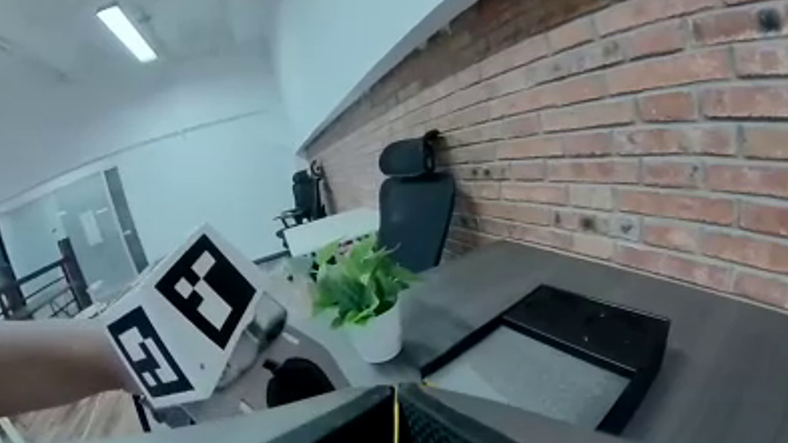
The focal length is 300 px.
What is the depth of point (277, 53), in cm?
277.3
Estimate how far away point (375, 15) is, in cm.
86.9
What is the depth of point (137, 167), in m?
2.94
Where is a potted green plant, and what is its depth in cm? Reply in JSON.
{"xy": [361, 283], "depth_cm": 47.3}
